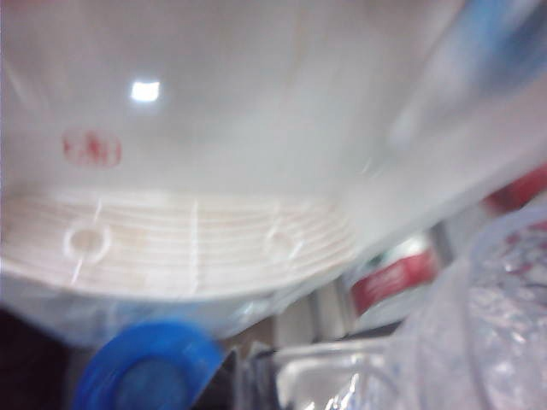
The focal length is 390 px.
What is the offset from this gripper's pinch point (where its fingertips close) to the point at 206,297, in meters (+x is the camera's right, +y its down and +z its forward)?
(-0.037, 0.019, 0.146)

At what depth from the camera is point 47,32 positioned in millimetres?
130

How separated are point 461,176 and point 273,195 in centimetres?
11.9

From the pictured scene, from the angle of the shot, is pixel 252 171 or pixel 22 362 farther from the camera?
pixel 22 362

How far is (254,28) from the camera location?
0.443 feet

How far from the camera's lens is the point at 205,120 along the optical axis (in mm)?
182

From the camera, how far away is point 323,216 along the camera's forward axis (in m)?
0.283

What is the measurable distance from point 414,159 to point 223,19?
0.423ft

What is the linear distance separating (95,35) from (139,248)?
138 mm

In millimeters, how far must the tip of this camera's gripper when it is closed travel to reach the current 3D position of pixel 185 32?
108

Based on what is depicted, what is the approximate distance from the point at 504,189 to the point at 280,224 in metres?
0.313

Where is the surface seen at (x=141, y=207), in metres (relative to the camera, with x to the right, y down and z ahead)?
(-0.088, 0.001, 0.247)

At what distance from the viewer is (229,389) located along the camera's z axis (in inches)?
3.29

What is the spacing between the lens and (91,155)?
201mm

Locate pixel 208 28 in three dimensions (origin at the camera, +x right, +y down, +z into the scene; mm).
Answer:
(-25, -61, 134)

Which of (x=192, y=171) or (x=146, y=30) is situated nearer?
(x=146, y=30)

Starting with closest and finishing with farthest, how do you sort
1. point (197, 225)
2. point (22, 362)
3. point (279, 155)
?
point (279, 155)
point (197, 225)
point (22, 362)

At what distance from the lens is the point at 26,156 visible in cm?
19.6

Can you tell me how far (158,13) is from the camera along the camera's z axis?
127 millimetres

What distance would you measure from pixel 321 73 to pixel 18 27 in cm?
10.7

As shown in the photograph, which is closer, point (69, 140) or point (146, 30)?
point (146, 30)

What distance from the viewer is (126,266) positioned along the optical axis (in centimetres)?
23.4

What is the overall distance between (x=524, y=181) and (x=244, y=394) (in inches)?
17.77

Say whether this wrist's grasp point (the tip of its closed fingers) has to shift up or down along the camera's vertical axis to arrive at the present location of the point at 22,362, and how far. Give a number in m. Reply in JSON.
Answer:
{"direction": "down", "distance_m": 0.154}

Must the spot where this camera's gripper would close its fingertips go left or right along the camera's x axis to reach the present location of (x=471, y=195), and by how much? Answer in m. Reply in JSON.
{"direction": "right", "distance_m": 0.105}

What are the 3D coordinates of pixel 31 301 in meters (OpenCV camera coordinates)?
(-0.175, 0.067, 0.273)

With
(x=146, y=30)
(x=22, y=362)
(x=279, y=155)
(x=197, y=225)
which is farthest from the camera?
(x=22, y=362)
